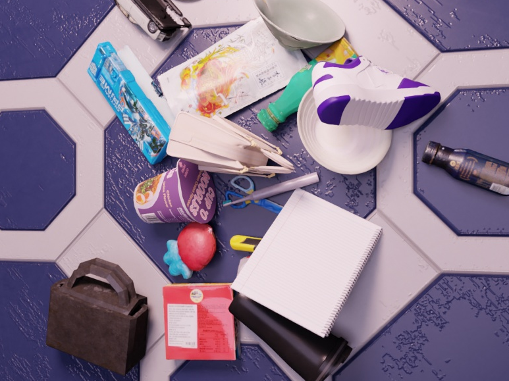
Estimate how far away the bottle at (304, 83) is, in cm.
110.0
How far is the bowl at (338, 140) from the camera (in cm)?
107.1
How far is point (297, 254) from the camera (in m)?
1.044
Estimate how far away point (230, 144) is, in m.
1.016
